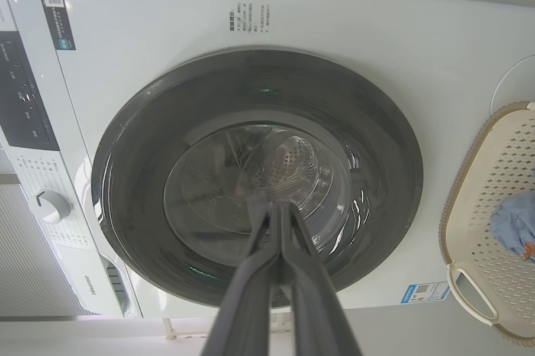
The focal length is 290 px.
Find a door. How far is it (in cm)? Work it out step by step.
Position in the image: (379, 146)
Opposite edges: (95, 195), (420, 152)
Size in the image = sqrt((420 - 95)**2 + (195 - 152)**2) = 328 px
True size ~ 42.3 cm
Distance = focal length * true size / size in the image = 290 * 42.3 / 328 = 37.4 cm
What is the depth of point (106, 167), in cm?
35.2
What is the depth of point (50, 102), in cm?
34.9
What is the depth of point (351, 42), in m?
0.343
